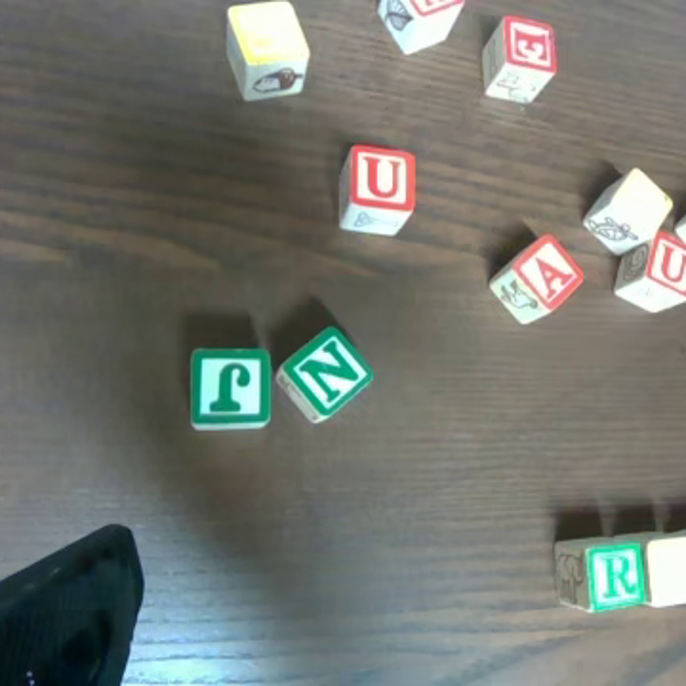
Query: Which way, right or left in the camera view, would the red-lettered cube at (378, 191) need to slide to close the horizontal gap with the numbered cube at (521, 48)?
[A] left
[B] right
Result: [B] right
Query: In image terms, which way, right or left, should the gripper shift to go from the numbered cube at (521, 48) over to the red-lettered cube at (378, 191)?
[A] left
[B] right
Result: [A] left
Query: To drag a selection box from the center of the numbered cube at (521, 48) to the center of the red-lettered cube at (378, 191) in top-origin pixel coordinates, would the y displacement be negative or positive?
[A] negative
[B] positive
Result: [B] positive
